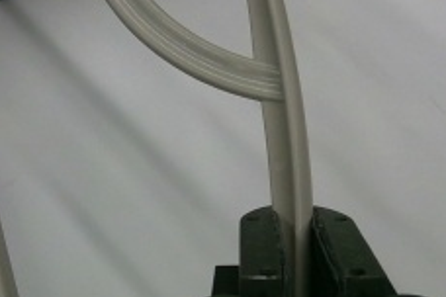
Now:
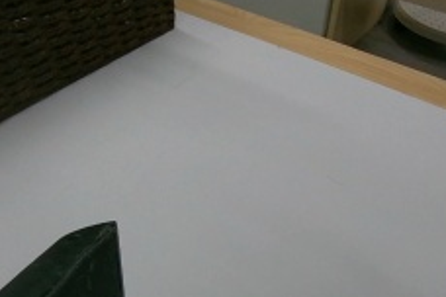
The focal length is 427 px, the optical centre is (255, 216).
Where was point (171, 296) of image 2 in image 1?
[251, 193]
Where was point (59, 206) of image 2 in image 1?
[149, 72]
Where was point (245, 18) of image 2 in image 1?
out of view
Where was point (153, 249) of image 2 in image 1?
[239, 140]
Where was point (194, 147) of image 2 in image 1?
[294, 32]
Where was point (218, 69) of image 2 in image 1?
out of view
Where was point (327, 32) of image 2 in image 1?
out of view
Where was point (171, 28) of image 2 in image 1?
out of view
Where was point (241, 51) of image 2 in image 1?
out of view
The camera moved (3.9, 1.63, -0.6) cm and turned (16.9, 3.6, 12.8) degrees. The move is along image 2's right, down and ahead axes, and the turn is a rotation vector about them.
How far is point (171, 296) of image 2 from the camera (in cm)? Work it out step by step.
Same point in image 1: (251, 193)
Lens distortion: small
With the camera's turn undone = (251, 193) rotated by (-16.9, -3.6, -12.8) degrees = (233, 325)
Shift in x = 233 - 171 = 62 px
Pixels from centre = 233 - 255 = -22 px
Depth = (focal length · move right - pixels from centre · move ahead) / shift = (427 · 3.9 - (-22) · (-0.6)) / 62 = (1665.3 - 13.2) / 62 = 1652.1 / 62 = 26.6 cm
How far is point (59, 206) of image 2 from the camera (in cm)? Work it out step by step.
Same point in image 1: (149, 72)
Lens distortion: small
With the camera's turn undone = (149, 72) rotated by (-16.9, -3.6, -12.8) degrees = (111, 230)
Shift in x = 111 - 59 = 52 px
Pixels from centre = 111 - 255 = -144 px
Depth = (focal length · move right - pixels from centre · move ahead) / shift = (427 · 3.9 - (-144) · (-0.6)) / 52 = (1665.3 - 86.4) / 52 = 1578.9 / 52 = 30.4 cm
